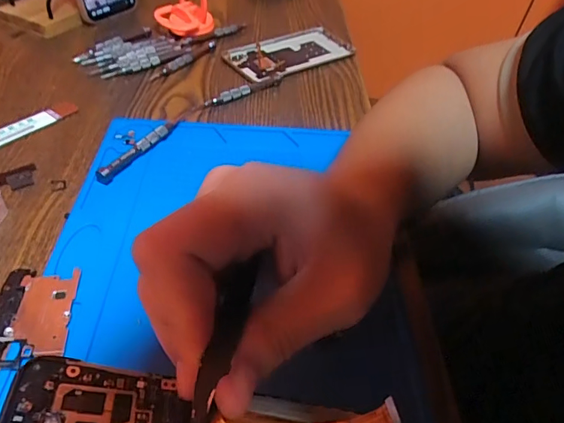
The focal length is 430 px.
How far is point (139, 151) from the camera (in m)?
0.354
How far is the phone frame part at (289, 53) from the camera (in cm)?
50.7
